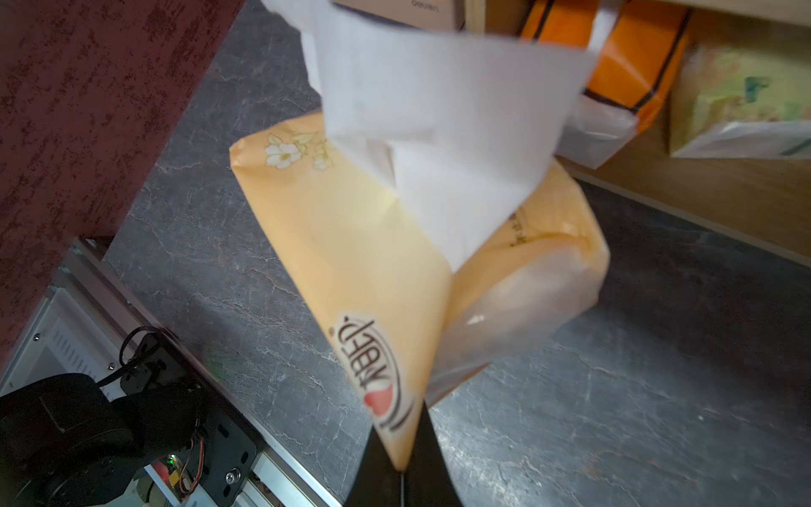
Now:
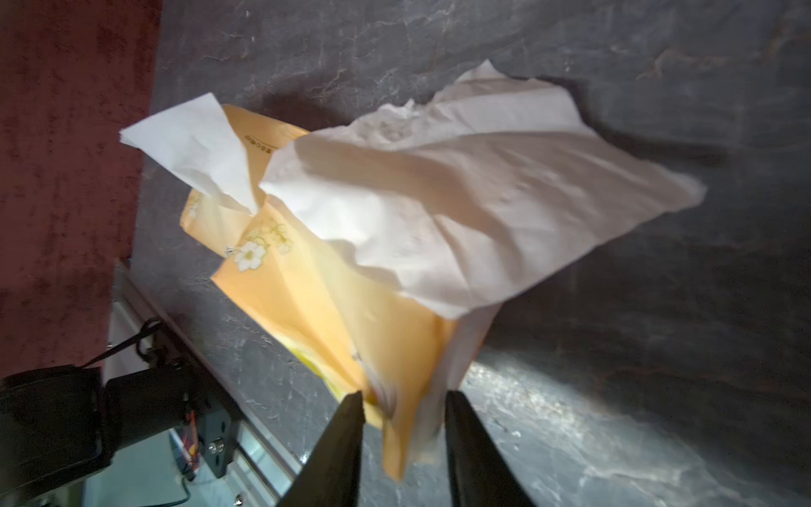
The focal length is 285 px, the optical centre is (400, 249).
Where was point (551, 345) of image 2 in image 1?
[570, 432]
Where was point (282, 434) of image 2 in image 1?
[318, 469]
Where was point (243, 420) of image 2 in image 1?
[266, 451]
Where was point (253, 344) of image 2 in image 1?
[296, 382]
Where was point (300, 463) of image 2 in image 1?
[337, 496]
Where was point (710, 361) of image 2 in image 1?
[648, 454]
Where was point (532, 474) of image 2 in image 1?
out of view
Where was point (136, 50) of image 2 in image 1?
[181, 39]
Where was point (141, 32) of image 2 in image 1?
[193, 24]
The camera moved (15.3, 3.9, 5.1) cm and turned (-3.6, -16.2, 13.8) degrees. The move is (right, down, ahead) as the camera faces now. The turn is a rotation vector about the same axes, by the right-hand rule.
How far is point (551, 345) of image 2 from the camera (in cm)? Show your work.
Match in image 1: (570, 432)
Lens distortion: small, but non-square pixels can throw off triangulation
Depth ≈ 13.5 cm
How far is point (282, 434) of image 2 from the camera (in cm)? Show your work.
Match in image 1: (318, 469)
Lens distortion: small, but non-square pixels can throw off triangulation
Depth ≈ 24.8 cm
